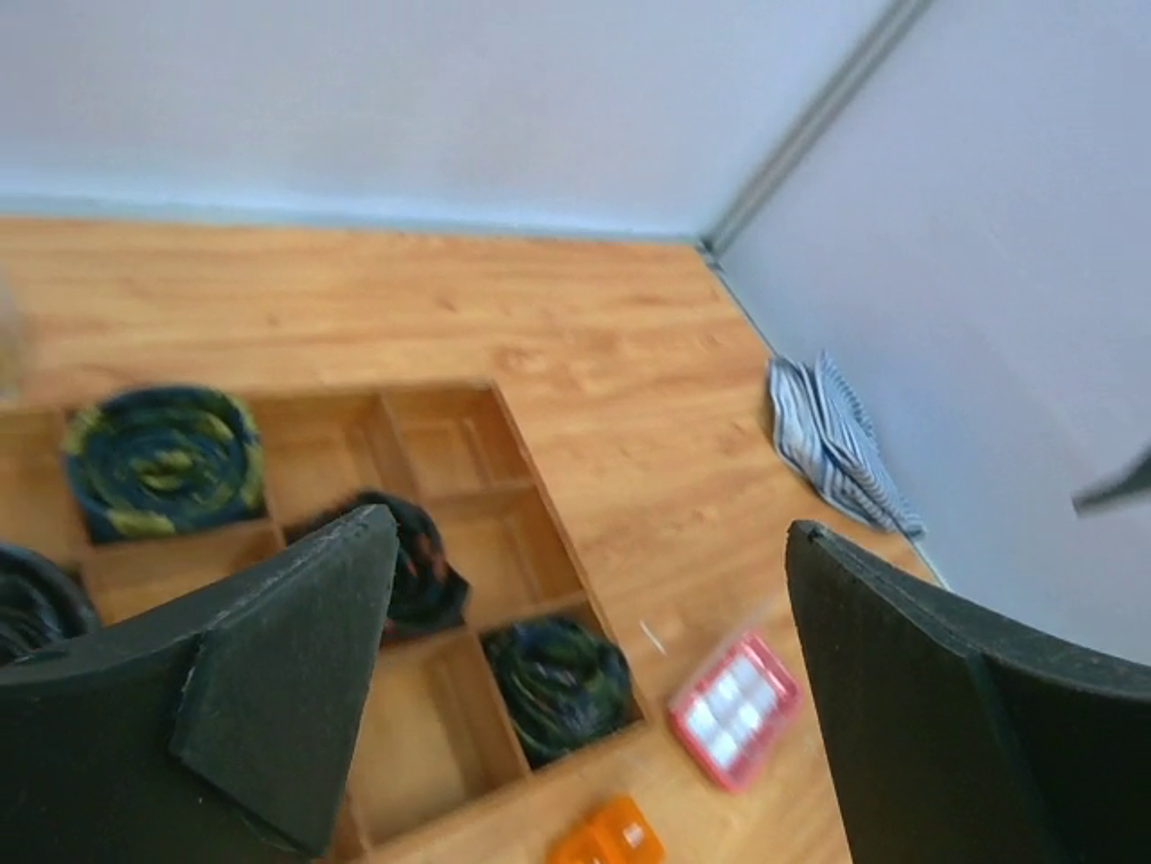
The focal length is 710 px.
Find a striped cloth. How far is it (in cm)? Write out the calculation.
Location: (824, 431)
Endpoints: (786, 360), (868, 525)
Size in the image = √((868 − 786)² + (525 − 360)²) = 184 px
Physical size ≈ 20.6 cm
Depth = focal length × physical size ÷ size in the image = 710 × 20.6 ÷ 184 = 79.5 cm
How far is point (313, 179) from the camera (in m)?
0.57
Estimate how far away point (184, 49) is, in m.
0.45
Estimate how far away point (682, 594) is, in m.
0.54
